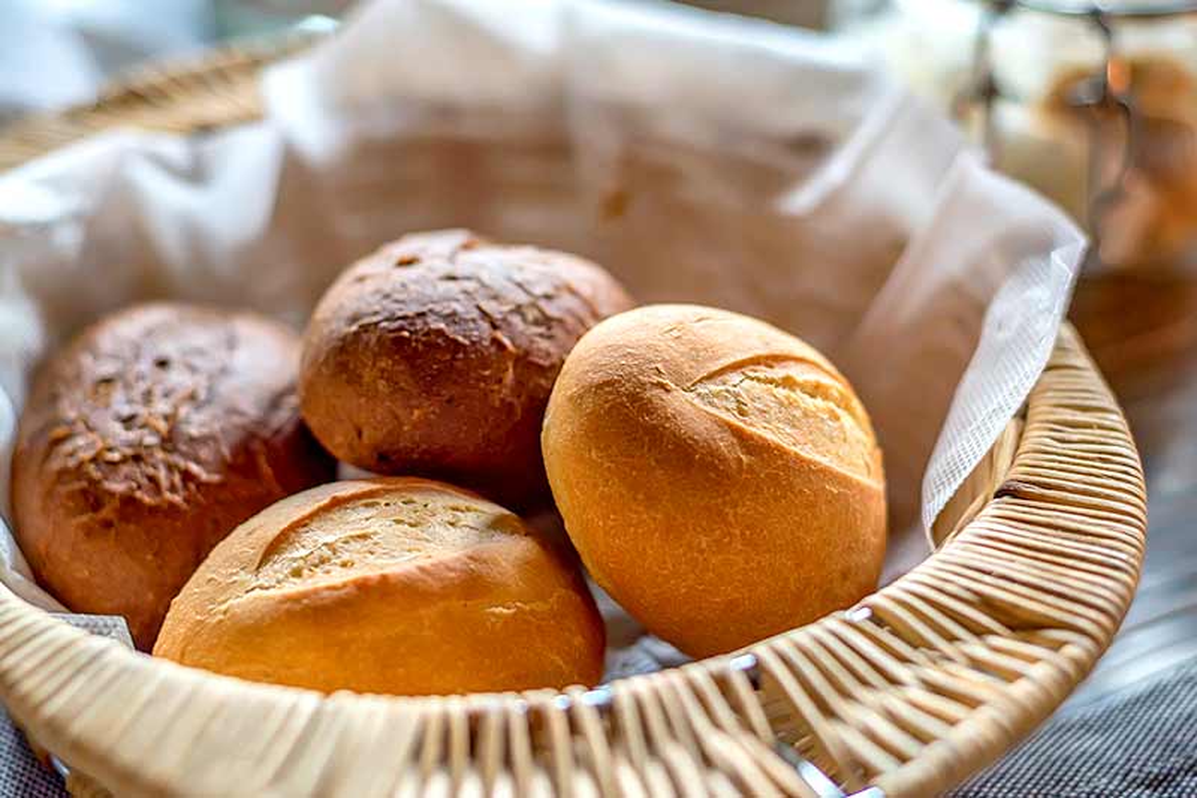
Before the grasp: does the dark brown bread roll @ (156, 454) fit within a 20 centimeters grip aperture? -> yes
I need to know which of the crusty bread roll @ (388, 599) and the dark brown bread roll @ (156, 454) is farther from the camera. -> dark brown bread roll
How long is the crusty bread roll @ (388, 599) please? Answer in centimetres. Just the number. -> 9.2
